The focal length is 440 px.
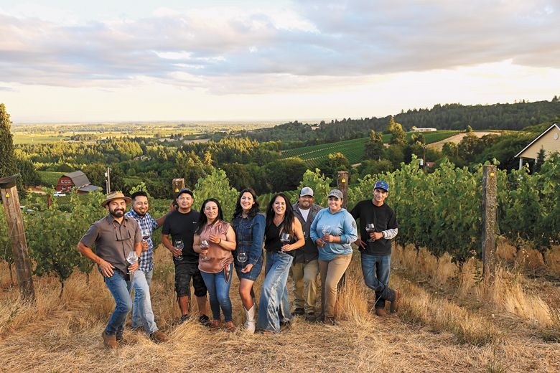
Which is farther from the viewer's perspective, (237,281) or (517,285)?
(237,281)

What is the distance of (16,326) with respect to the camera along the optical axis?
472cm

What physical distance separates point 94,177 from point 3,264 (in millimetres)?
70062

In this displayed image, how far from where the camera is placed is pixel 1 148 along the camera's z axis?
121ft

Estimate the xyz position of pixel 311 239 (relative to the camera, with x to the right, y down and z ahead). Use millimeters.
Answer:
(346, 585, 4875)

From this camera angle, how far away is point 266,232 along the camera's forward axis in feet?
14.8

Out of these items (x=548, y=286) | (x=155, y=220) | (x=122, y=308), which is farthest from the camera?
(x=548, y=286)

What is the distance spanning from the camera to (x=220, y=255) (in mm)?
4441

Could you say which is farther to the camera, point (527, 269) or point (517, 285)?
point (527, 269)

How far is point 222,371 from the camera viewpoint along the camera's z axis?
3779 millimetres

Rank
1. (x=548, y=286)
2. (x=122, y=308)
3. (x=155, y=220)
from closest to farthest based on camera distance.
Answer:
(x=122, y=308), (x=155, y=220), (x=548, y=286)

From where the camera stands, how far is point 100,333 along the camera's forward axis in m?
4.57

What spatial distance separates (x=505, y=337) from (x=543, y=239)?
12.5 ft

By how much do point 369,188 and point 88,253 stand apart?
7540 mm

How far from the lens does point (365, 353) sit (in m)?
4.00

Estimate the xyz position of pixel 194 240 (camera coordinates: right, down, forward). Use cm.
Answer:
(-88, 56, 455)

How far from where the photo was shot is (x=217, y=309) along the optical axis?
4691mm

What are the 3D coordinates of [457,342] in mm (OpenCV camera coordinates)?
(1734, 1524, 4293)

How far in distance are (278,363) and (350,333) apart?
954mm

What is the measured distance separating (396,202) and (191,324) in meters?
5.63

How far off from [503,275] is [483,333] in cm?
213

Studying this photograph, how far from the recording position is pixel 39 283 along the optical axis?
21.6 ft

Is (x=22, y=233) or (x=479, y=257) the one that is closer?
(x=22, y=233)
